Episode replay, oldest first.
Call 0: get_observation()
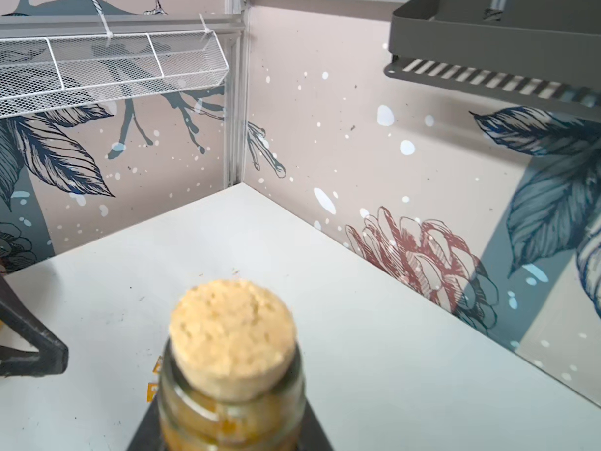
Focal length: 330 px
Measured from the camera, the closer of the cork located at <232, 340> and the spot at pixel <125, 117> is the cork located at <232, 340>.
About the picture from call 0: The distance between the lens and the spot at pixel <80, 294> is 47.8cm.
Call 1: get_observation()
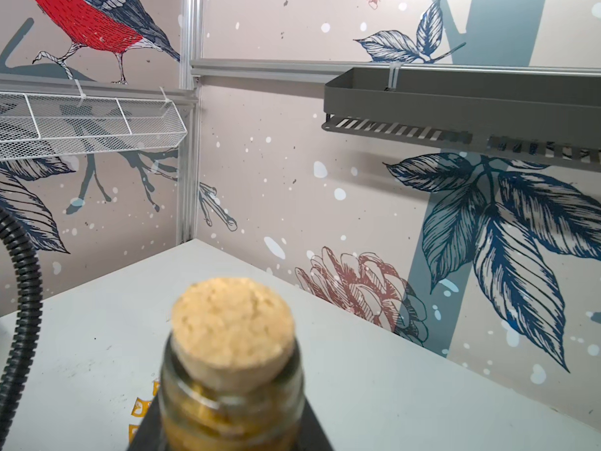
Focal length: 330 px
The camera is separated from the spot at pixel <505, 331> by 61.7cm.
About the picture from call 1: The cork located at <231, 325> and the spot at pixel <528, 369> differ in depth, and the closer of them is the cork located at <231, 325>.
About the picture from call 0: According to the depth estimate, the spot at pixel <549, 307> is 54.2cm from the camera.
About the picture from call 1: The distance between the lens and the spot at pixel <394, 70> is 54.0cm.
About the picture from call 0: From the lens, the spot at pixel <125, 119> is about 59.5cm away.
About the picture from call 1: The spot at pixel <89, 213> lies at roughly 63.0cm from the camera.
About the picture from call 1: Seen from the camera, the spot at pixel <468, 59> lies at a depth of 55.4cm.
